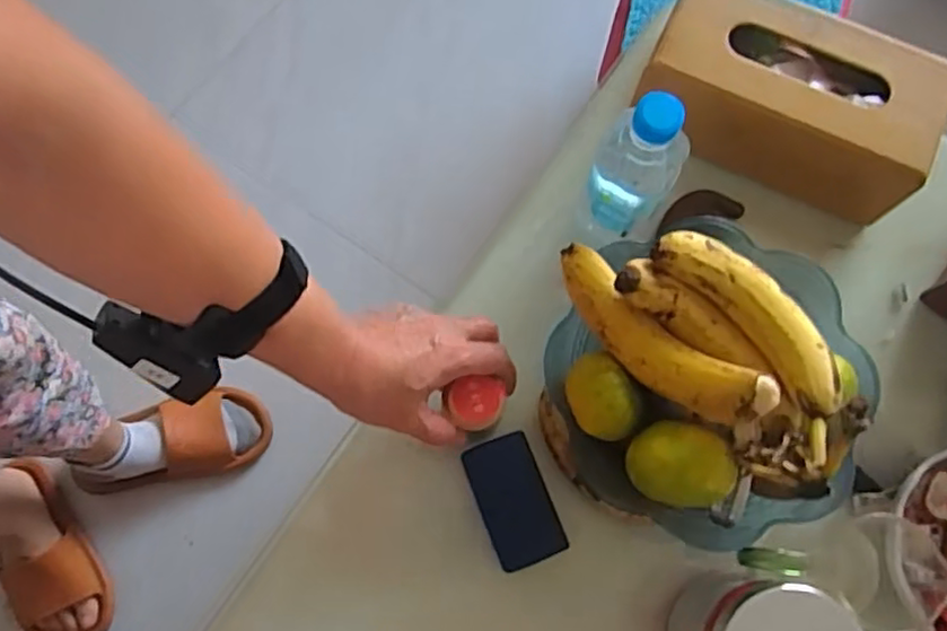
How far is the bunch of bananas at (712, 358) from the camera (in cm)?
45.9
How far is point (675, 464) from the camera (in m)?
0.45
